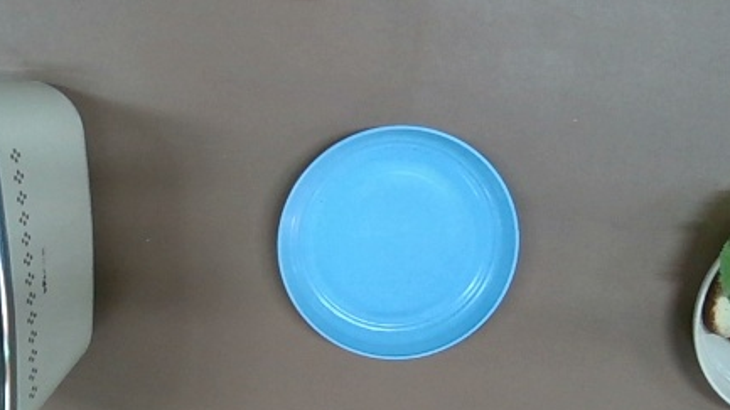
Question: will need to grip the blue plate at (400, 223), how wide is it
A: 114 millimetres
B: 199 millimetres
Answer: B

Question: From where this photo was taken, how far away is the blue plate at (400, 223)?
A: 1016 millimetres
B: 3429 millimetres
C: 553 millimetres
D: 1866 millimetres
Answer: C

